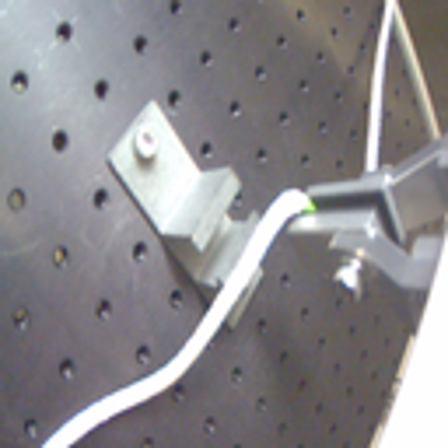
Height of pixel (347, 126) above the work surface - 0.0 cm
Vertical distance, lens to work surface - 14.4 cm
